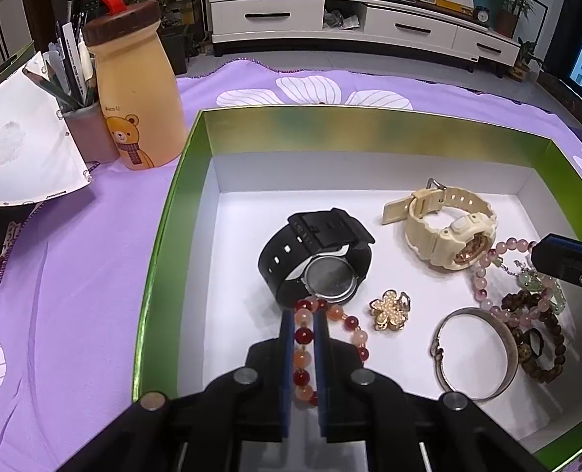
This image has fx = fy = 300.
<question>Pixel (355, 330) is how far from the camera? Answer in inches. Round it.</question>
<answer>The depth is 6 in.</answer>
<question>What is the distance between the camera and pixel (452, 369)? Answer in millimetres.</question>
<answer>About 143 mm from the camera.</answer>
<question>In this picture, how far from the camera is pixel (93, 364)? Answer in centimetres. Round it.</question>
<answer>It's 14 cm away.</answer>
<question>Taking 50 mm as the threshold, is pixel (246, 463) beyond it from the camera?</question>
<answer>Yes.</answer>
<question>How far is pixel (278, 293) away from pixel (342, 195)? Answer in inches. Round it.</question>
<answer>I'd say 4 in.</answer>
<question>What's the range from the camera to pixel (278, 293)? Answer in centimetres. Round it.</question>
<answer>14 cm.</answer>
